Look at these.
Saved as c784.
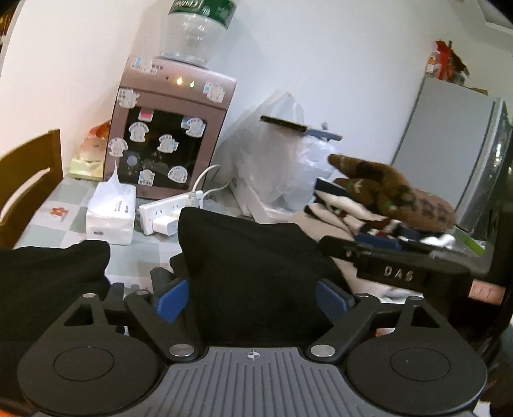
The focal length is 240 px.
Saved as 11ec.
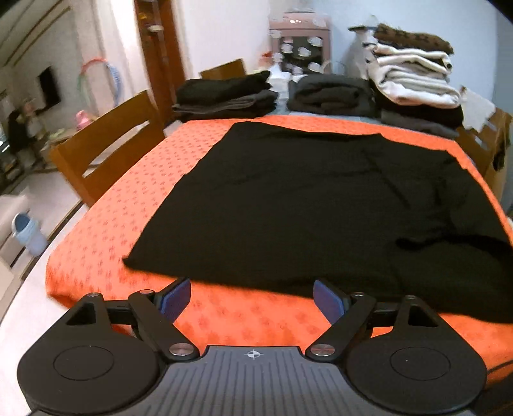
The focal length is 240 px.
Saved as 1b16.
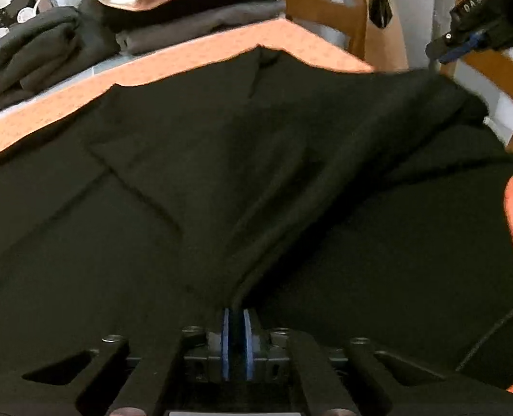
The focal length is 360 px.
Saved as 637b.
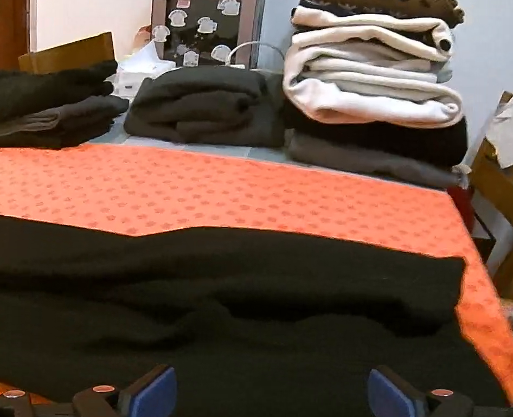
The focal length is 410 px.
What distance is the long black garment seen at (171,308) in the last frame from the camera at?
Around 26.5 cm.
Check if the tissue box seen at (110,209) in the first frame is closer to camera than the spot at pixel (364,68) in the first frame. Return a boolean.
true
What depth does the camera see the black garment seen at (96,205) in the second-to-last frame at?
Looks like 24.9 cm.
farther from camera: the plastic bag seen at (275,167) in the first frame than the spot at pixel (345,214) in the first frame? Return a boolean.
true
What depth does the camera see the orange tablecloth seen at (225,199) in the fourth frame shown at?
46.6 cm from the camera.
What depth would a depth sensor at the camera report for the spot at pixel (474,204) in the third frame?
Estimated at 21.4 cm.
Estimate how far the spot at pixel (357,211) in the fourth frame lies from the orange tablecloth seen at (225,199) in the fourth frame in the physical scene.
~15.6 cm
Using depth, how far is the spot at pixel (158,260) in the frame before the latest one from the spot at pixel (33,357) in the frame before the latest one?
About 9.8 cm, straight-line.
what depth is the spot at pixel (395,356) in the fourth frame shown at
Approximately 23.7 cm.
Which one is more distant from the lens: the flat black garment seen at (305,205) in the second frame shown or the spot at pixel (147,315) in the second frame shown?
That's the flat black garment seen at (305,205) in the second frame shown.
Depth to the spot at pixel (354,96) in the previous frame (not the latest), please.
29.1 cm or so.
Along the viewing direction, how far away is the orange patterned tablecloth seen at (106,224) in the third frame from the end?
Around 34.0 cm.
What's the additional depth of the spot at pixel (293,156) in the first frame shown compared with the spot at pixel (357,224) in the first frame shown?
Just about 18.4 cm.
